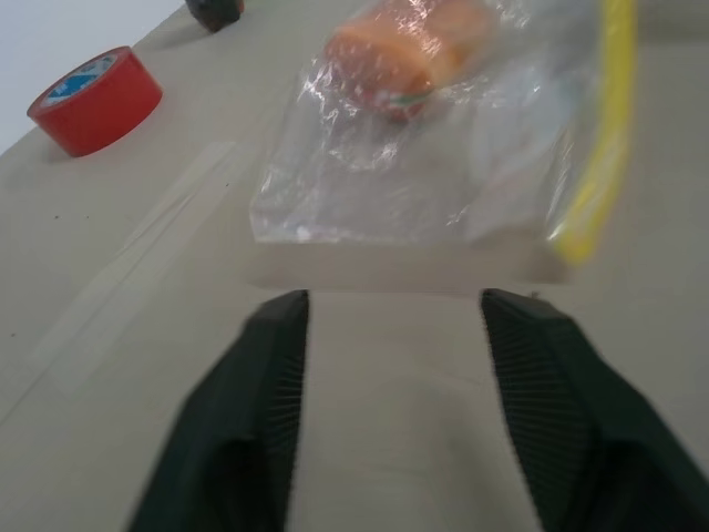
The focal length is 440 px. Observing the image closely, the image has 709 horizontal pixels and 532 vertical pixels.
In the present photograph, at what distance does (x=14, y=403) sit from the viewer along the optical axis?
8.12 inches

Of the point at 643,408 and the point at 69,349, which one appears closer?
the point at 643,408

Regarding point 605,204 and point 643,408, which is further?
point 605,204

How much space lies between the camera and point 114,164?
1.189 feet

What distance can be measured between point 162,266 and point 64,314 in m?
0.065

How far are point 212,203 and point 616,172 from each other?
20.3 cm

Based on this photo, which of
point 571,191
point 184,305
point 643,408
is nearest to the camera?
point 643,408

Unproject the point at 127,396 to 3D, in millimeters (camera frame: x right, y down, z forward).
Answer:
(-94, 53, 179)

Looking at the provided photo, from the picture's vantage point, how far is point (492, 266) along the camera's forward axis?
0.483 ft

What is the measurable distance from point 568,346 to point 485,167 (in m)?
0.120

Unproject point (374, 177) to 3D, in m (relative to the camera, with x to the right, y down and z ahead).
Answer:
(0.010, -0.042, 0.199)

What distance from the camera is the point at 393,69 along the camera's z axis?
214 millimetres

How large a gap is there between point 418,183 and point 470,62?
0.077m

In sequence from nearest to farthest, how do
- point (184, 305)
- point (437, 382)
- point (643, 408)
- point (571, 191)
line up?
point (643, 408)
point (437, 382)
point (571, 191)
point (184, 305)

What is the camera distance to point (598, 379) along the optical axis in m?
0.065

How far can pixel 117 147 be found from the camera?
386mm

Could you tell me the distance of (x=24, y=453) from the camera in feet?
0.596

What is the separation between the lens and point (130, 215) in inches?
11.28

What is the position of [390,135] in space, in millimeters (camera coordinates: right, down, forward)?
(18, -65, 212)

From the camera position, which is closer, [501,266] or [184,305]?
[501,266]

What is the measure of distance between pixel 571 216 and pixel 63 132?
420 mm

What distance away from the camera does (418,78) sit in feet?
0.690

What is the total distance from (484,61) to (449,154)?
0.061m
